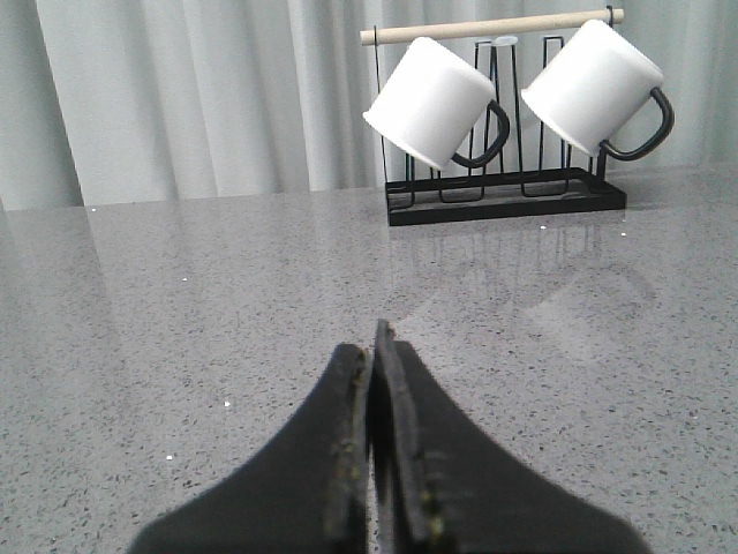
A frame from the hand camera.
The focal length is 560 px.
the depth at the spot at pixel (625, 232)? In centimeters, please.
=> I'd say 48.5 centimetres.
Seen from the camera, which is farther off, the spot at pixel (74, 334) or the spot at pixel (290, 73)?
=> My answer is the spot at pixel (290, 73).
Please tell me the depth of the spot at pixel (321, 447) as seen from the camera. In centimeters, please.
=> Roughly 7.6 centimetres from the viewpoint.
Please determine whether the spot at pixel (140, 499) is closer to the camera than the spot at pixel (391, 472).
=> No.
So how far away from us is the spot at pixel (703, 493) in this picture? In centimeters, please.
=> Depth: 21.2 centimetres.
